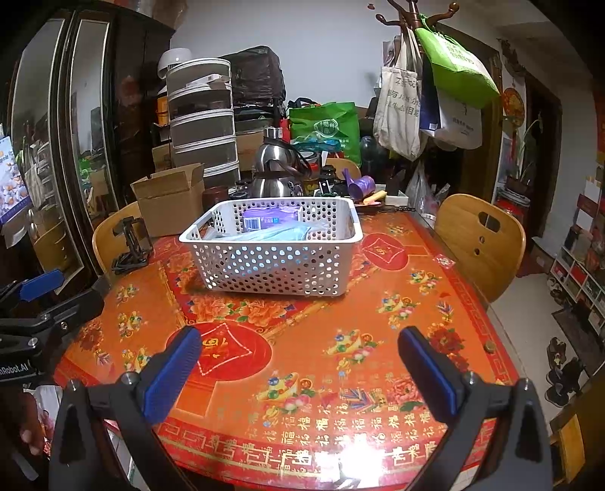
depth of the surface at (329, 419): 22.3 centimetres
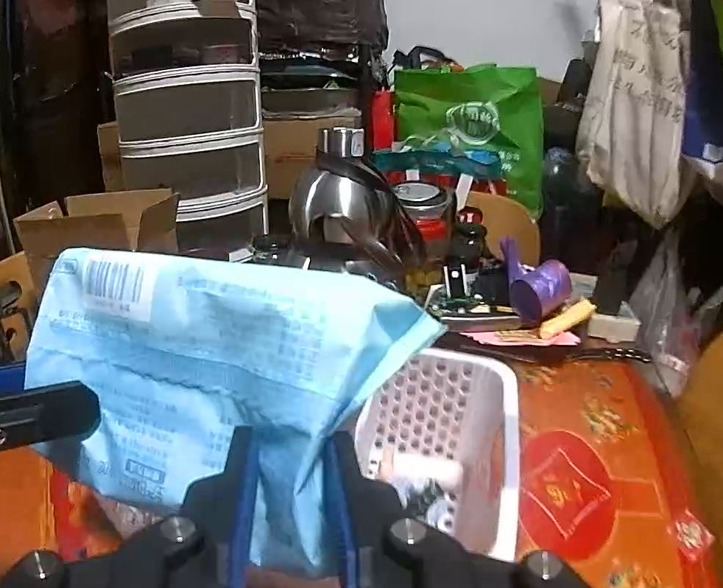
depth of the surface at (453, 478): 36.5 centimetres
